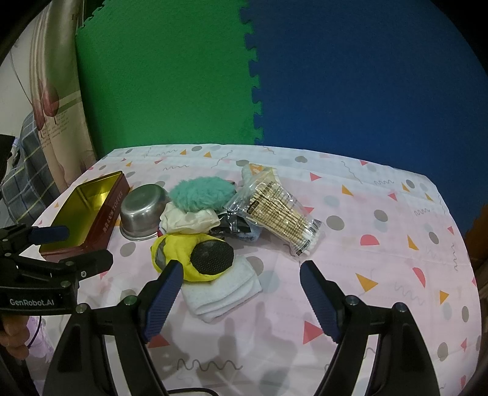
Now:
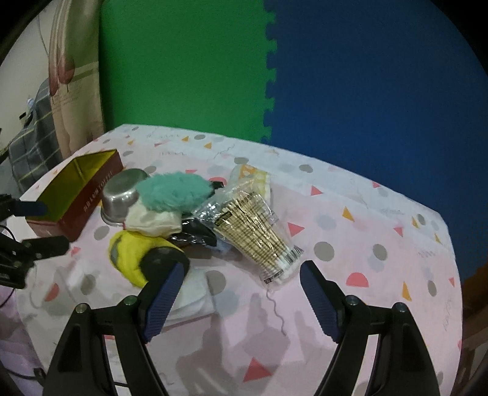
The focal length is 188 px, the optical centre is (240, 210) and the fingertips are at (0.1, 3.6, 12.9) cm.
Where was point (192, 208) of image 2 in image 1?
[224, 203]
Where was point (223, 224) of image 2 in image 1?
[254, 211]
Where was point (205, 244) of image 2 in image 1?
[241, 233]
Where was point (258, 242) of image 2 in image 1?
[285, 221]
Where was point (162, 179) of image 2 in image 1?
[191, 182]
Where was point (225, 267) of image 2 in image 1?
[258, 252]
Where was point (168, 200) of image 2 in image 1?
[204, 198]
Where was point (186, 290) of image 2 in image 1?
[235, 273]
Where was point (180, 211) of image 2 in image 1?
[214, 208]
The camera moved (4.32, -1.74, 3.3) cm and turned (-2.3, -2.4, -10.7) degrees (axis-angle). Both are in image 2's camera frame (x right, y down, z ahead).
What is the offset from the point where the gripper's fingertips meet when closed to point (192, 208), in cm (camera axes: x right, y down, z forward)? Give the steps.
Match in image 1: (224, 203)
Lens distortion: small
Without the rotation = (224, 203) rotated by (2.3, 2.4, 10.7) degrees = (234, 193)
Parallax in x = 234 - 192 = 42 px
Pixels from centre = 234 - 240 = -6 px
Depth = (focal length × move right - pixels from centre × move ahead) / parallax = (188 × 4.32 - (-6) × 3.3) / 42 = (812.16 - (-19.8)) / 42 = 831.96 / 42 = 19.8 cm
Right of the camera = (x - centre x) × depth / focal length = (192 - 240) × 19.8 / 188 = -5.1 cm
Down from the camera = (y - centre y) × depth / focal length = (208 - 210) × 19.8 / 188 = -0.2 cm
Offset = (right, down, depth) - fingertips = (-5.1, -0.2, 19.8) - (0.1, 3.6, 12.9) = (-5.2, -3.8, 6.9) cm
Between the fingers? no
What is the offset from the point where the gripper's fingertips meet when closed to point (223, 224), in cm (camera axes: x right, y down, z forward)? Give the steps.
Match in image 1: (254, 211)
Lens distortion: small
Without the rotation = (254, 211) rotated by (2.3, 2.4, 10.7) degrees = (262, 207)
Parallax in x = 262 - 223 = 39 px
Pixels from centre = 262 - 240 = 22 px
Depth = (focal length × move right - pixels from centre × move ahead) / parallax = (188 × 4.32 - 22 × 3.3) / 39 = (812.16 - 72.6) / 39 = 739.56 / 39 = 19.0 cm
Right of the camera = (x - centre x) × depth / focal length = (223 - 240) × 19.0 / 188 = -1.7 cm
Down from the camera = (y - centre y) × depth / focal length = (224 - 210) × 19.0 / 188 = 1.4 cm
Offset = (right, down, depth) - fingertips = (-1.7, 1.4, 19.0) - (0.1, 3.6, 12.9) = (-1.8, -2.2, 6.1) cm
Between the fingers? no
